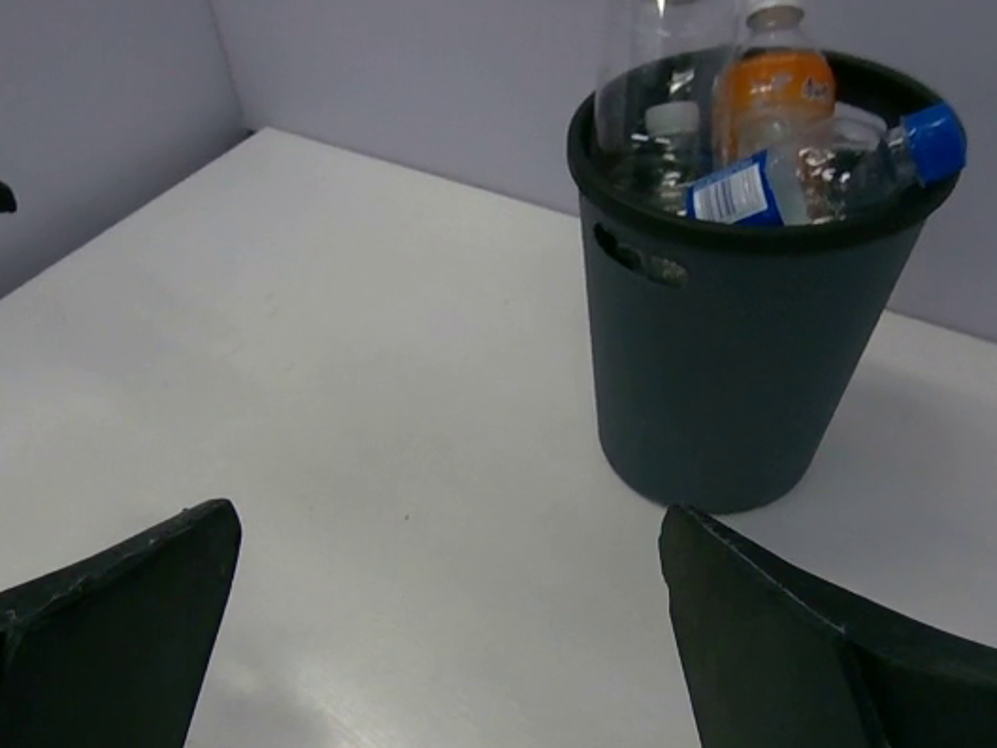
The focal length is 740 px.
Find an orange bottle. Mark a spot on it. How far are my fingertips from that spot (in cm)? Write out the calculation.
Where the fingertips would meet: at (445, 519), depth ≈ 14.9 cm
Orange bottle: at (779, 81), depth ≈ 38.3 cm
Ahead = object depth − fingertip depth = 38.3 − 14.9 = 23.4 cm
Right of the fingertips ≈ 16.5 cm
Down from the fingertips ≈ -19.8 cm
Total distance = √(ahead² + right² + down²) = √(23.4² + 16.5² + (-19.8)²) = 34.8 cm
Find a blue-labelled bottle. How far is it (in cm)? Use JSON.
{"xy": [837, 170], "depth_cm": 32.8}
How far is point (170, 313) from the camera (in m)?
0.741
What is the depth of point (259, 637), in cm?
49.6
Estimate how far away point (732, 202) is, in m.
0.350
